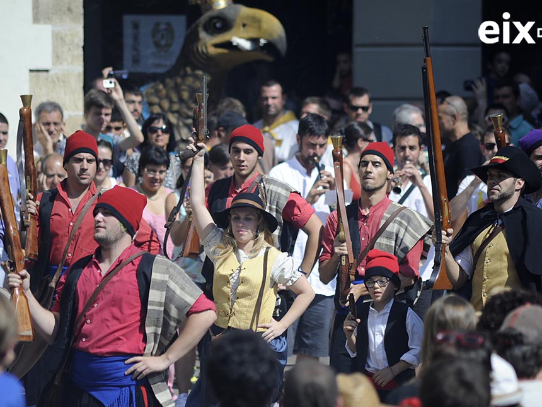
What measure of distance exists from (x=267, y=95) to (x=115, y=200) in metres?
8.86

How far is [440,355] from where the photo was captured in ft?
22.3

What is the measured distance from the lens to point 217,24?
20532 millimetres

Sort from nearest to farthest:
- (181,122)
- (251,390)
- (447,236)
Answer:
(251,390), (447,236), (181,122)

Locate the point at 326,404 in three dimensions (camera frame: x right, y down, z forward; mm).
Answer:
(179, 652, 6175)

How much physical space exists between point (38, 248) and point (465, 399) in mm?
6027

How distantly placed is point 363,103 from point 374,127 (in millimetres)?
270

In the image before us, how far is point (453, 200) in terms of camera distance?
1405 cm

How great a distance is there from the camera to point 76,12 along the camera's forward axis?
1905 cm

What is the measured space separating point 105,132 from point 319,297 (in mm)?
4201

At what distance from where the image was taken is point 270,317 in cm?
1083

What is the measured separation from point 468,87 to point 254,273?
29.9 ft

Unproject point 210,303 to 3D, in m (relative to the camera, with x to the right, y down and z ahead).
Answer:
(-0.30, 0.50, 9.51)

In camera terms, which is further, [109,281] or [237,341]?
[109,281]

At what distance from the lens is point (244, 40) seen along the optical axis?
2014 centimetres

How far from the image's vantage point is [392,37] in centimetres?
2081

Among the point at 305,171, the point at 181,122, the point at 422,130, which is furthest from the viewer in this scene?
the point at 181,122

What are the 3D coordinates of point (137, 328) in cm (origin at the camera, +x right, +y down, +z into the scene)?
(-66, 61, 936)

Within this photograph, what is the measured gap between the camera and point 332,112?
69.5ft

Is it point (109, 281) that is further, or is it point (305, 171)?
point (305, 171)

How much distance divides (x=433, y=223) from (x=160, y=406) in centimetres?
301

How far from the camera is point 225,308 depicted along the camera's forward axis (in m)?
10.8
